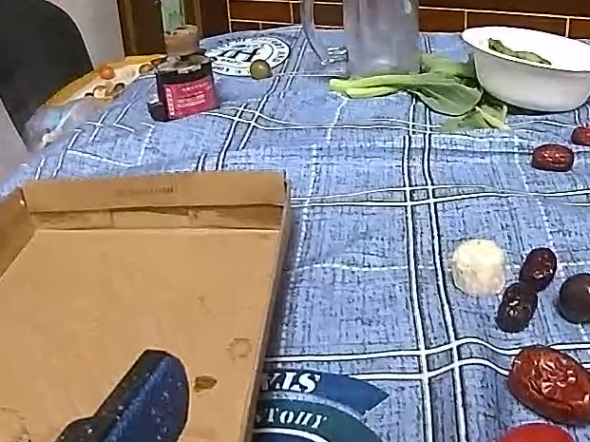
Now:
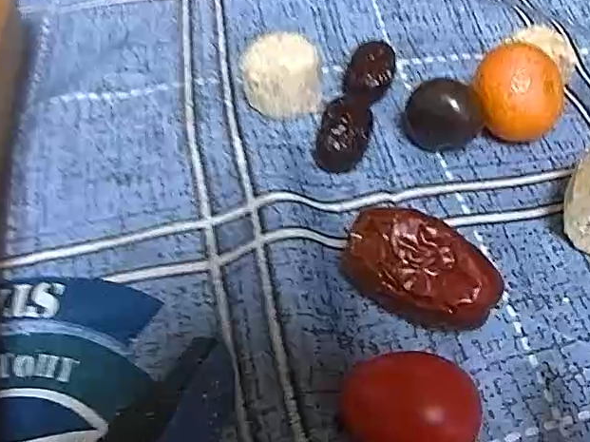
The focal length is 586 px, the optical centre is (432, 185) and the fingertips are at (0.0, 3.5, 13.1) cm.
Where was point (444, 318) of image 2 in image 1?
[565, 415]
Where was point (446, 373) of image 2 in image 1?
[559, 436]
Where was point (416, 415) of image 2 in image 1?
out of view
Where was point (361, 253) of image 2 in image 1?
[519, 372]
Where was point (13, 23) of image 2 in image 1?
[288, 210]
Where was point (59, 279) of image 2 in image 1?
[317, 372]
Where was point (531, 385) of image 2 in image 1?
out of view
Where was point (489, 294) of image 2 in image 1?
out of view
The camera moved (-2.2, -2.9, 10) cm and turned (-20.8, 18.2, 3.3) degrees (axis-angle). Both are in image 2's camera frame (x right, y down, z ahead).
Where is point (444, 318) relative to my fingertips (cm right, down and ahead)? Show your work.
Same point in image 1: (565, 415)
Lens distortion: too large to triangulate
Depth ≈ 15.2 cm
Right of the camera = (x - centre x) × depth / focal length = (444 - 432) × 15.2 / 586 = 0.3 cm
Down from the camera = (y - centre y) × depth / focal length = (318 - 185) × 15.2 / 586 = 3.4 cm
From the fingertips = (right, down, depth) - fingertips = (0.3, 3.4, 15.2) - (0.0, 3.5, 13.1) = (0.3, -0.1, 2.1) cm
Would closing now pinch that exact spot? no
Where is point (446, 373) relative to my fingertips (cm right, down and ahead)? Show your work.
Same point in image 1: (559, 436)
Lens distortion: too large to triangulate
Depth ≈ 12.8 cm
Right of the camera ≈ 0.3 cm
Down from the camera ≈ 4.3 cm
From the fingertips = (right, down, depth) - fingertips = (0.3, 4.3, 12.8) - (0.0, 3.5, 13.1) = (0.3, 0.8, -0.3) cm
Would closing now pinch that exact spot? yes
